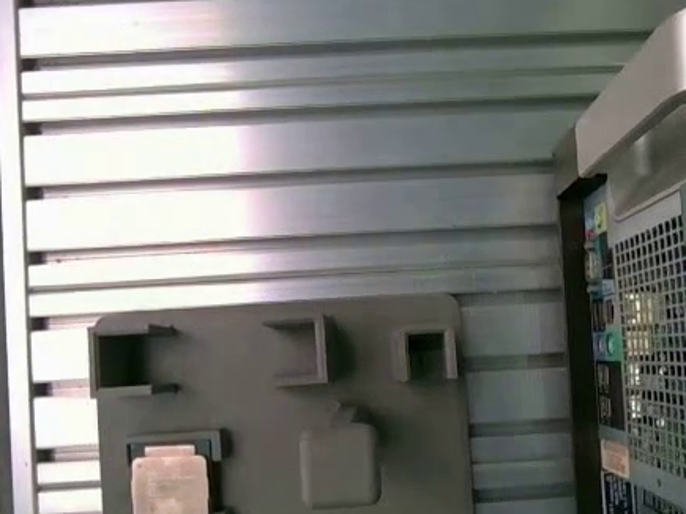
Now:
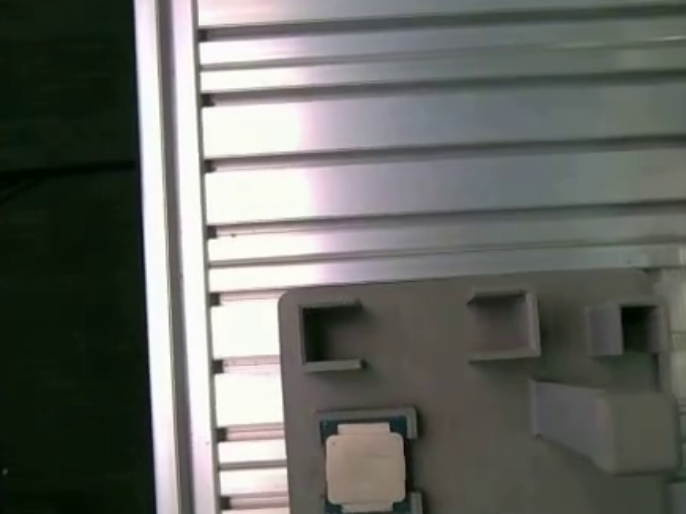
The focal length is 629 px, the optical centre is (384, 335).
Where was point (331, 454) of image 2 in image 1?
[137, 477]
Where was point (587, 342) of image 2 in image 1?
[395, 366]
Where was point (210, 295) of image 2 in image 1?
[31, 320]
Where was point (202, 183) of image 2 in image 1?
[24, 210]
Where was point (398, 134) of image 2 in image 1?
[215, 163]
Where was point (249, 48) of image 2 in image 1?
[72, 77]
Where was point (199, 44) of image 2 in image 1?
[22, 74]
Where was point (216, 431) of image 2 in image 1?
[37, 452]
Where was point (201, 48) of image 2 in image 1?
[23, 77]
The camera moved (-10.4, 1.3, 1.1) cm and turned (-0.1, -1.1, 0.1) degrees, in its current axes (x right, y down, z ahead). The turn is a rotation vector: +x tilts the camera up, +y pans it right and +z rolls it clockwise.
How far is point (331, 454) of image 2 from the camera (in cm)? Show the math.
Same point in image 1: (137, 477)
Lens distortion: small
Without the rotation = (137, 477) rotated by (0.1, 1.1, -0.1) degrees = (151, 475)
Parallax in x = 151 - 331 = -180 px
Pixels from centre = 151 - 384 = -233 px
Depth = (focal length · move right - pixels from centre · move ahead) / parallax = (629 · (-10.4) - (-233) · 1.1) / (-180) = (-6541.6 - (-256.3)) / (-180) = -6285.3 / (-180) = 34.9 cm
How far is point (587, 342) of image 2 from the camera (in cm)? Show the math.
Same point in image 1: (395, 366)
Lens distortion: small
Without the rotation = (395, 366) rotated by (0.1, 1.1, -0.1) degrees = (407, 365)
Parallax in x = 407 - 587 = -180 px
Pixels from centre = 407 - 384 = 23 px
Depth = (focal length · move right - pixels from centre · move ahead) / parallax = (629 · (-10.4) - 23 · 1.1) / (-180) = (-6541.6 - 25.3) / (-180) = -6566.9 / (-180) = 36.5 cm
